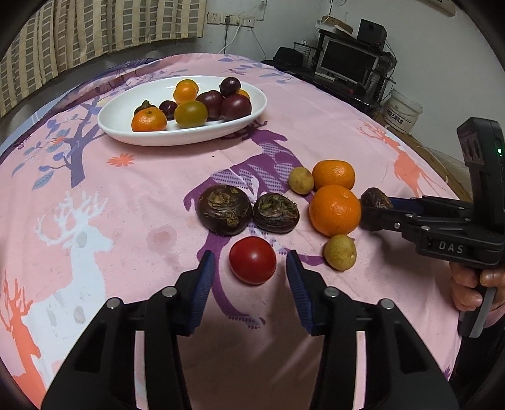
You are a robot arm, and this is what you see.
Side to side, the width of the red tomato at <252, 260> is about 3.0 centimeters.
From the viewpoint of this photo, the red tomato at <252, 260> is 11.3 centimeters away.
